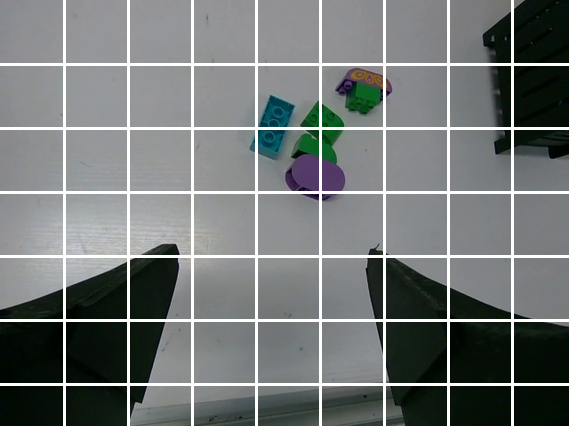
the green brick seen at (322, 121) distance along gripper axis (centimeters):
26
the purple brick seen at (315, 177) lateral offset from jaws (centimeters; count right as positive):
+4
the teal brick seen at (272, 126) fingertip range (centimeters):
28
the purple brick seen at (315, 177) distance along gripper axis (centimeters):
20
